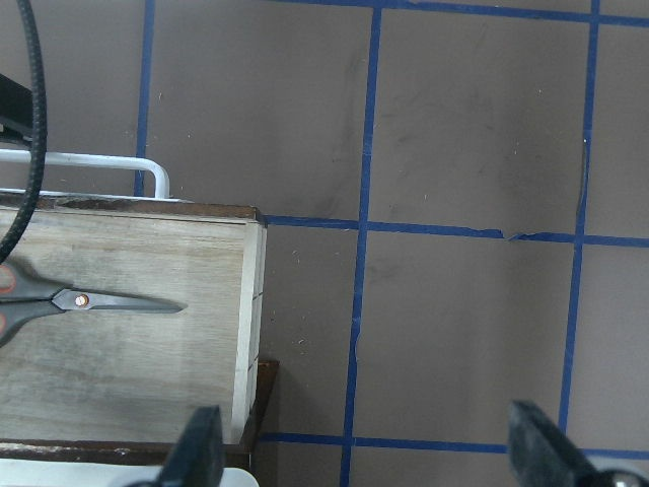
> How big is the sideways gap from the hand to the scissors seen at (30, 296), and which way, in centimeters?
Roughly 25.5 cm left.
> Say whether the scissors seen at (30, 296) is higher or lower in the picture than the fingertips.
In the picture, the scissors seen at (30, 296) appears higher than the fingertips.
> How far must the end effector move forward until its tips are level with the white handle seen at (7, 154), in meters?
Something like 0.214 m.
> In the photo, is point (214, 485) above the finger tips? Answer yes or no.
No.
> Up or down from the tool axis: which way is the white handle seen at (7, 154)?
You'd move up.
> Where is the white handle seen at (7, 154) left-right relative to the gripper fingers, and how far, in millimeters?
262 mm left.
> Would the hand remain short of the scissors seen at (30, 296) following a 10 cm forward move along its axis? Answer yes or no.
Yes.
